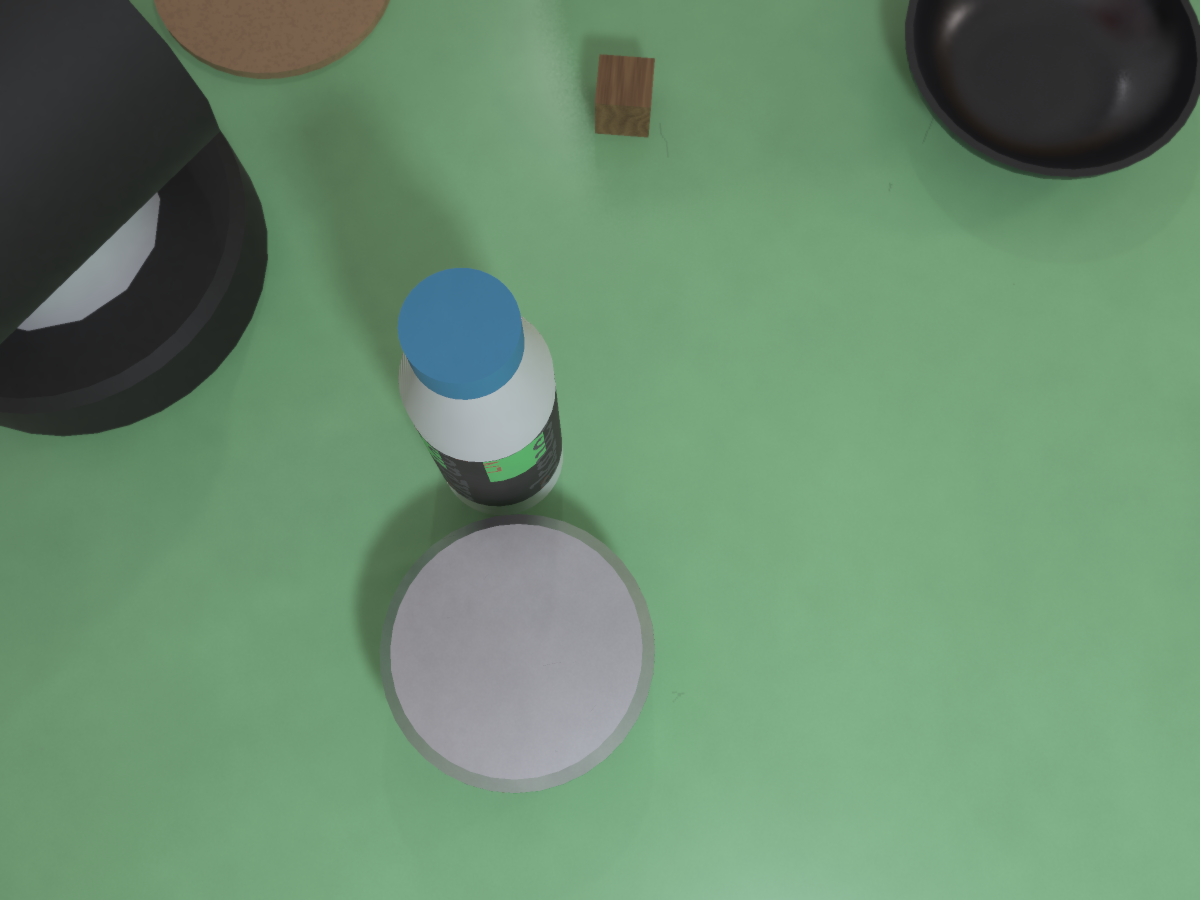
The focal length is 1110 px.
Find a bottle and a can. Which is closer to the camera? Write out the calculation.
Bottle: at (480, 390), depth ≈ 27.2 cm
Can: at (517, 653), depth ≈ 33.7 cm
Depths: 27.2 < 33.7
Answer: bottle
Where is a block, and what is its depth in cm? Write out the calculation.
Location: (624, 95)
Edges: (620, 134), (626, 56)
Span in pixels = sqrt((626 - 620)^2 + (134 - 56)^2) = 78 px
Actual span ≈ 2.8 cm
Distance from the camera = focal length * actual span / span in pixels = 1110 * 2.8 / 78 = 39.8 cm
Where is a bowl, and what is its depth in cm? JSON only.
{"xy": [1056, 79], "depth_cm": 42.4}
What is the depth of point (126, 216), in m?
0.332
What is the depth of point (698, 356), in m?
0.399
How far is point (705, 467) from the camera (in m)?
0.388
